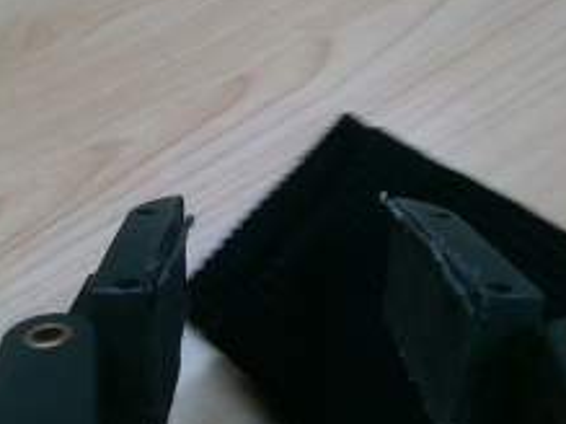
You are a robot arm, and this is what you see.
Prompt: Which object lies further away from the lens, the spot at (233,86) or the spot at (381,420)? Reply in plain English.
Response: Of the two, the spot at (233,86) and the spot at (381,420), the farther is the spot at (233,86).

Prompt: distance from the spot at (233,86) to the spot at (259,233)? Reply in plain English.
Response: Straight-line distance, the spot at (233,86) to the spot at (259,233): 61 millimetres.

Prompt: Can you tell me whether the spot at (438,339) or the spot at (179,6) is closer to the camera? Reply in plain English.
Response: Looking at the spot at (438,339) and the spot at (179,6), what sits nearer the lens is the spot at (438,339).

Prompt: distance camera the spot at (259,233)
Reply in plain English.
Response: The spot at (259,233) is at a depth of 140 millimetres.

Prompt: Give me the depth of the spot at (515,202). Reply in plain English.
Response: Looking through the camera, the spot at (515,202) is about 157 millimetres away.

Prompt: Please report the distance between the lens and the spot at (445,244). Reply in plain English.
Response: From where the picture was taken, the spot at (445,244) is about 88 millimetres away.

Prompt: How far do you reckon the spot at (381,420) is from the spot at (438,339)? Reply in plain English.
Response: Going straight from the spot at (381,420) to the spot at (438,339) covers 25 millimetres.

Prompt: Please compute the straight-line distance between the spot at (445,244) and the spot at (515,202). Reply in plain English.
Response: The direct distance between the spot at (445,244) and the spot at (515,202) works out to 79 millimetres.

